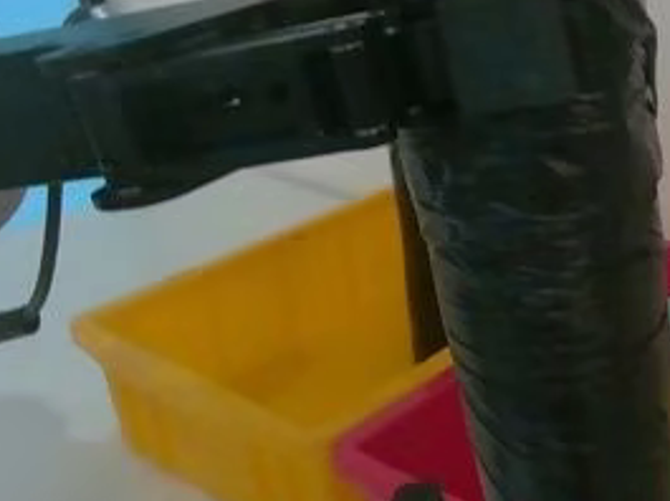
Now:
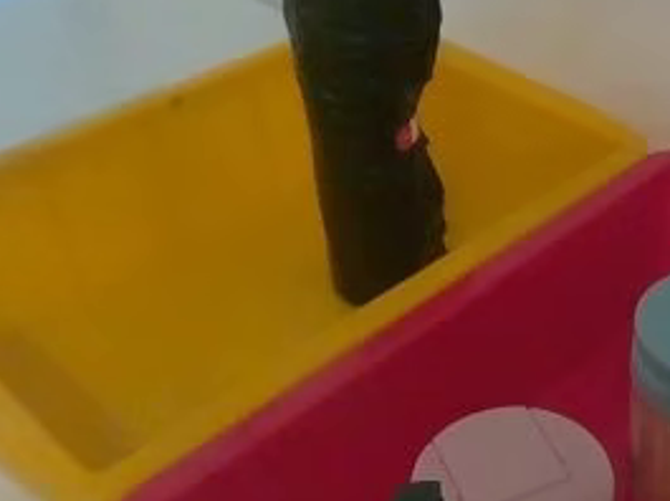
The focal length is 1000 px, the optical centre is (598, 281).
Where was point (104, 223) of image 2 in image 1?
[250, 323]
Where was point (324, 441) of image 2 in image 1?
[454, 416]
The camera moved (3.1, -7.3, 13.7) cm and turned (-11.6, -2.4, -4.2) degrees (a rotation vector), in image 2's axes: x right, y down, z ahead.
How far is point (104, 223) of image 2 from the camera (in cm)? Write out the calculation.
Match in image 1: (250, 323)
Lens distortion: small
Without the rotation = (250, 323) rotated by (11.6, 2.4, 4.2) degrees = (297, 96)
Shift in x = 297 - 104 = 193 px
Pixels from centre = 297 - 598 = -301 px
Depth = (focal length · move right - pixels from centre · move ahead) / shift = (1000 · 3.1 - (-301) · 13.7) / 193 = (3100 - (-4123.7)) / 193 = 7223.7 / 193 = 37.4 cm
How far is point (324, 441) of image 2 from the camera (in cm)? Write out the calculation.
Match in image 1: (454, 416)
Lens distortion: small
Without the rotation = (454, 416) rotated by (11.6, 2.4, 4.2) degrees = (495, 203)
Shift in y = 203 - 441 = -238 px
Pixels from centre = 203 - 281 = -78 px
Depth = (focal length · move down - pixels from centre · move ahead) / shift = (1000 · (-7.3) - (-78) · 13.7) / (-238) = (-7300 - (-1068.6)) / (-238) = -6231.4 / (-238) = 26.2 cm
